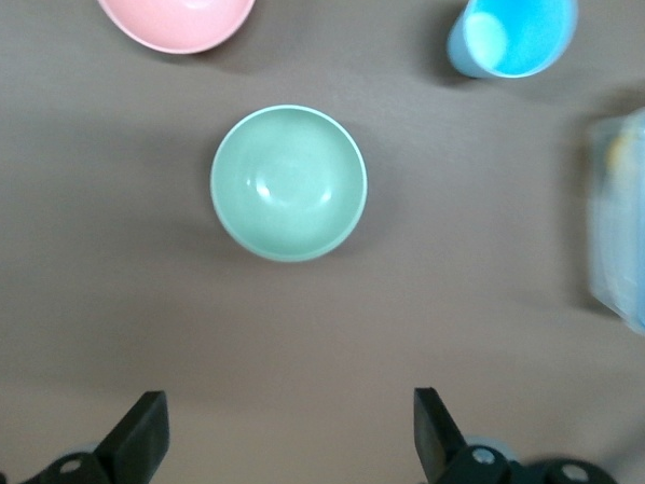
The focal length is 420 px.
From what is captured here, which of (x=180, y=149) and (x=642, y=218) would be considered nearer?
(x=642, y=218)

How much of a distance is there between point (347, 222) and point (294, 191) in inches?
2.54

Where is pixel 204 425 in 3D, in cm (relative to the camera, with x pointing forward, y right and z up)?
(48.8, -13.9, -21.6)

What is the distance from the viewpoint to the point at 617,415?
48.1cm

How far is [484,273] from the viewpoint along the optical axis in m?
0.439

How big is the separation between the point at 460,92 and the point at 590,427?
41.3 centimetres

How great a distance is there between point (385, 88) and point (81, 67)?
0.290 m

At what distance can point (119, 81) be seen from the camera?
1.294ft

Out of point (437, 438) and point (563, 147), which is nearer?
point (437, 438)

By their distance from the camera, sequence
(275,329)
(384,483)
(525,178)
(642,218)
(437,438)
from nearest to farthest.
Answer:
(437,438) → (642,218) → (525,178) → (275,329) → (384,483)

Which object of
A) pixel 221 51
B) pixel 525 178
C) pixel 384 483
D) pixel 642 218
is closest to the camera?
pixel 642 218

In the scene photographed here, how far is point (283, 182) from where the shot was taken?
399 millimetres

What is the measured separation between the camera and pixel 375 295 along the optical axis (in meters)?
0.446

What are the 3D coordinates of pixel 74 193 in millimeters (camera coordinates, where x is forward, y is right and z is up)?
(421, -252, 50)

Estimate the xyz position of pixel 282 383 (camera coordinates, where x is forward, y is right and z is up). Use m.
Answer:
(0.473, -0.046, -0.160)

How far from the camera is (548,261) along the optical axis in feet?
1.427

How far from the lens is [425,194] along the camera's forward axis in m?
0.420

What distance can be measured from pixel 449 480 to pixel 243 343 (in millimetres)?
390

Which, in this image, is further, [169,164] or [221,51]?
[169,164]

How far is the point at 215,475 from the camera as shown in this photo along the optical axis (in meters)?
0.506

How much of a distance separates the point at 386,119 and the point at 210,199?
192 millimetres

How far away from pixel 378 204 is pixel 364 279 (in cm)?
8.1

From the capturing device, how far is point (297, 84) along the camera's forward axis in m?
0.396
